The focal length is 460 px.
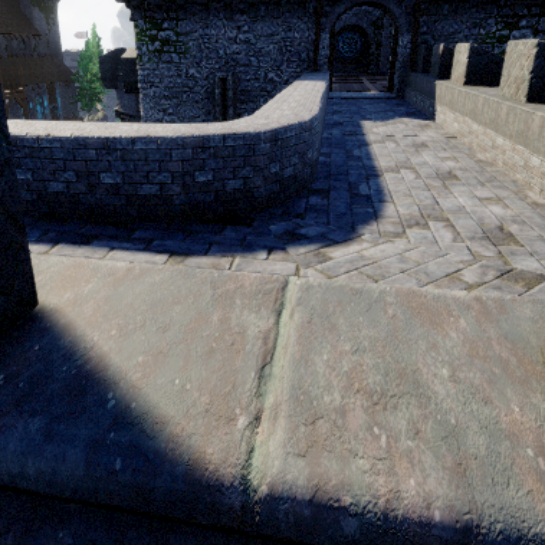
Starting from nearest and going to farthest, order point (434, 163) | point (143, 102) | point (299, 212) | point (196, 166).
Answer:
point (196, 166)
point (299, 212)
point (434, 163)
point (143, 102)

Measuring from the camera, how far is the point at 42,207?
530cm

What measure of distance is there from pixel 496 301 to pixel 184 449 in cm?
124

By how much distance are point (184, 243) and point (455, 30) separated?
17421 mm

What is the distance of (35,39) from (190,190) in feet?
219

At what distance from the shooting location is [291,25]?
17.8 m

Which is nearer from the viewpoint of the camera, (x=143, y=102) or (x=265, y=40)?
(x=265, y=40)

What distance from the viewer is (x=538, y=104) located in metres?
7.49

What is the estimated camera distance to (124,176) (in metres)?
5.04

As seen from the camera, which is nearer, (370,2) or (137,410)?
(137,410)

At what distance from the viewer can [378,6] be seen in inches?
711

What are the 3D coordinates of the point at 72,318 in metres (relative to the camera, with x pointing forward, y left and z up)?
(1.55, 0.68, -0.15)

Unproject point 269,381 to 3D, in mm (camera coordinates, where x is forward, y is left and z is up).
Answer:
(1316, 13, -291)

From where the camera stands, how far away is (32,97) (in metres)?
53.0

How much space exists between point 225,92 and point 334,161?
13.0m

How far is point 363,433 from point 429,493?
0.60 ft

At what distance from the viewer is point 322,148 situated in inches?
363

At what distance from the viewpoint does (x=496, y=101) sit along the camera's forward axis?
8043 mm

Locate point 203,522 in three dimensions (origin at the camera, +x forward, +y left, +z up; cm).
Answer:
(108, 16, -54)

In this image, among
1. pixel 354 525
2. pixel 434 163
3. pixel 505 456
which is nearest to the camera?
pixel 354 525

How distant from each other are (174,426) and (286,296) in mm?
703

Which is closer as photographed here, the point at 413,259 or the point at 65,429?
the point at 65,429

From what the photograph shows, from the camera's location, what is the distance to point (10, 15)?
52.9 m
